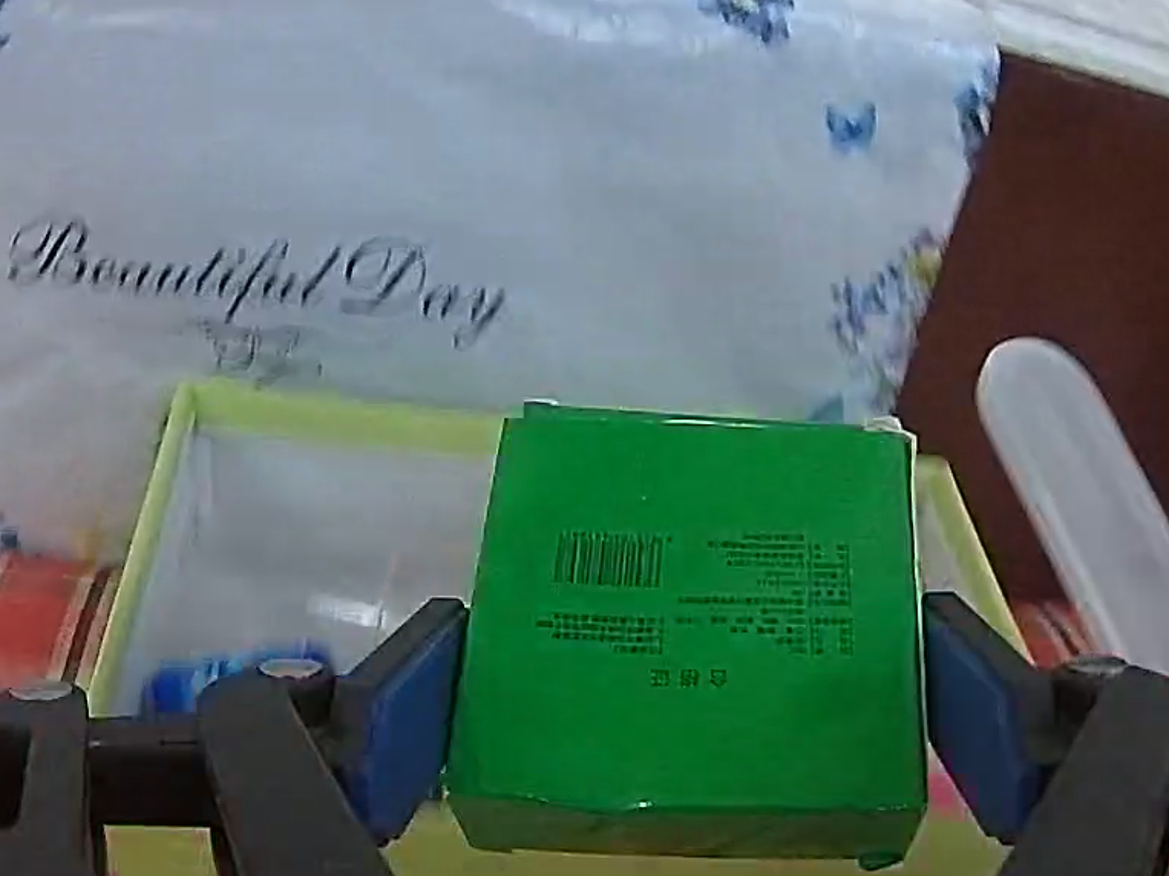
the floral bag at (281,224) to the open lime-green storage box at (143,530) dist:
4.2 inches.
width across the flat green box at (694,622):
2.2 inches.
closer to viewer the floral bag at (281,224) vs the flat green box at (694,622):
The flat green box.
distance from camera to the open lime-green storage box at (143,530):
11.7 inches.
